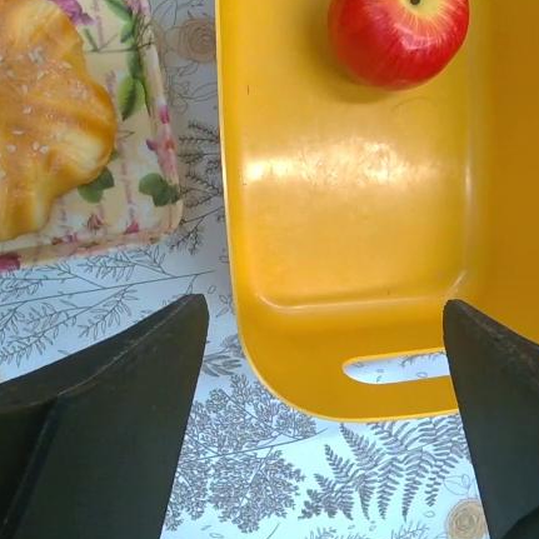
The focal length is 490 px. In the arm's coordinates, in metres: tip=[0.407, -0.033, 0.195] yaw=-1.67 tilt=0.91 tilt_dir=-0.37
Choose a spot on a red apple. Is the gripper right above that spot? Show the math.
Red apple: at (397, 20)
Going straight down, the gripper lands at: (240, 276)
Offset right in the image ≈ 0.071 m
Offset up in the image ≈ 0.139 m
Image right, in the arm's axes = (cos(yaw), sin(yaw)) = (cos(-1.67), sin(-1.67)) = (-0.099, -0.995)
Image up, in the arm's axes = (-sin(yaw), cos(yaw)) = (0.995, -0.099)
Move = offset right · image right + offset up · image up = 0.071 · (-0.099, -0.995) + 0.139 · (0.995, -0.099) = (0.131, -0.084) m
Goal = tip + move = (0.407, -0.033) + (0.131, -0.084) = (0.538, -0.117) m
Distance to move = √(0.131² + (-0.084)²) = 0.156 m
Lined up (within 0.02 m)? 0.156 ≥ 0.02, so no
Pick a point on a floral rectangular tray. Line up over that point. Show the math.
Floral rectangular tray: at (130, 206)
Going straight down, the gripper lands at: (240, 276)
Offset right in the image ≈ -0.063 m
Offset up in the image ≈ 0.041 m
Image right, in the arm's axes = (cos(yaw), sin(yaw)) = (cos(-1.67), sin(-1.67)) = (-0.099, -0.995)
Image up, in the arm's axes = (-sin(yaw), cos(yaw)) = (0.995, -0.099)
Move = offset right · image right + offset up · image up = -0.063 · (-0.099, -0.995) + 0.041 · (0.995, -0.099) = (0.047, 0.059) m
Goal = tip + move = (0.407, -0.033) + (0.047, 0.059) = (0.454, 0.026) m
Distance to move = √(0.047² + 0.059²) = 0.075 m
Lined up before moving (within 0.02 m)? 0.075 ≥ 0.02, so no
